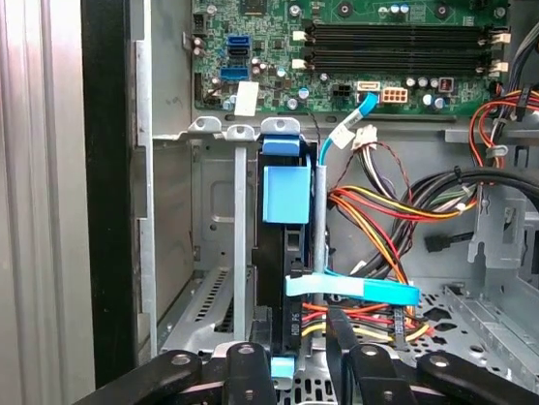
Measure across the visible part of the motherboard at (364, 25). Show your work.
True size ≈ 23.5 cm
Edge pixels: (194, 23), (505, 28)
Size in pixels = √((505 - 194)² + (28 - 23)²) = 311 px
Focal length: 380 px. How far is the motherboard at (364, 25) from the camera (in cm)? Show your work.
Distance = focal length · true size / size in pixels = 380 · 23.5 / 311 = 28.7 cm
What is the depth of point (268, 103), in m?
0.31
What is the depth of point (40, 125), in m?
0.34
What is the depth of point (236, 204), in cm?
17.9
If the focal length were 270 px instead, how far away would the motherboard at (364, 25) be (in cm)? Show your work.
Distance = focal length · true size / size in pixels = 270 · 23.5 / 311 = 20.4 cm
